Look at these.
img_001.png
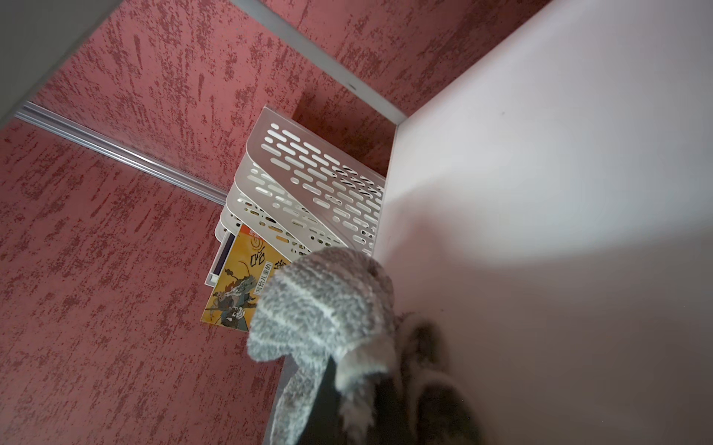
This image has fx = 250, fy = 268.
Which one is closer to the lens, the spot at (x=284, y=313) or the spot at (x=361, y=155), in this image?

spot at (x=284, y=313)

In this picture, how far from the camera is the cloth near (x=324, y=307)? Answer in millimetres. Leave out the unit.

80

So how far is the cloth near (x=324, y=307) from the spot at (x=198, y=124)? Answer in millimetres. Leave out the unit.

551

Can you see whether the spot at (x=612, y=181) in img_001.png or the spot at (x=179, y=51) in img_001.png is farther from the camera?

spot at (x=179, y=51) in img_001.png

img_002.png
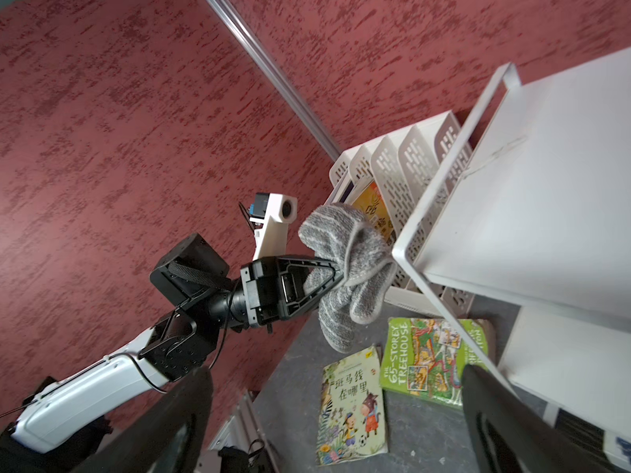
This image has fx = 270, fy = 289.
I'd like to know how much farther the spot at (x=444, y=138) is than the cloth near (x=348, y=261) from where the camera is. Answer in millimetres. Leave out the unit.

181

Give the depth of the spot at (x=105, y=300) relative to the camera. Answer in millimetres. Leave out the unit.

665

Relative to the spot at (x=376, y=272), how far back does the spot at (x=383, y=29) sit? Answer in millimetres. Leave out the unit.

216

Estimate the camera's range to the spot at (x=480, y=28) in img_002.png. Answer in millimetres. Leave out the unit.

381

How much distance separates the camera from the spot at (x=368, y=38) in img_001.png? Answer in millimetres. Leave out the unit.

299

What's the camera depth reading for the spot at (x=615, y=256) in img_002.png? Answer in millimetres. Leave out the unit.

111

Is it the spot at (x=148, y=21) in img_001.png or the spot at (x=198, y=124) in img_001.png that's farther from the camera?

spot at (x=198, y=124) in img_001.png

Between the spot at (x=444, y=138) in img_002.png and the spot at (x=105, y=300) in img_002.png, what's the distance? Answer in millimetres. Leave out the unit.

810

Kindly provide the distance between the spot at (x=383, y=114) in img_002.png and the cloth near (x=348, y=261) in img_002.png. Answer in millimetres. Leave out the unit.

509

